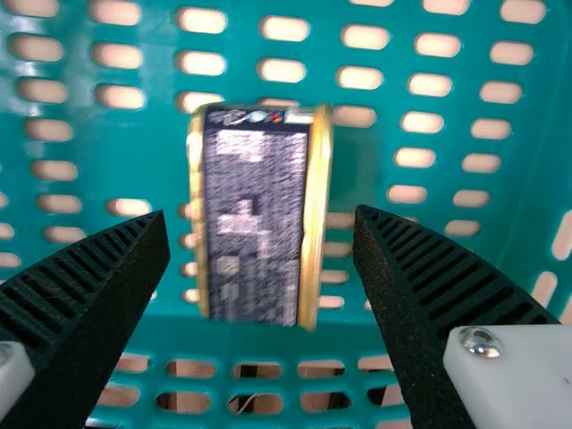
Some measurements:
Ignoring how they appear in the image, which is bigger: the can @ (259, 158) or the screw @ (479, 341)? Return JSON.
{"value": "can"}

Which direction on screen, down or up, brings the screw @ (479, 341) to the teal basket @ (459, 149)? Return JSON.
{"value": "up"}

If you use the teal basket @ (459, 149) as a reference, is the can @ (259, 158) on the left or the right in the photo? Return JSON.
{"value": "left"}

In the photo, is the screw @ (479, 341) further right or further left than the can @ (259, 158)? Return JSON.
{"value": "right"}

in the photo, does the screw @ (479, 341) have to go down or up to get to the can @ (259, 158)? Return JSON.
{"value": "up"}

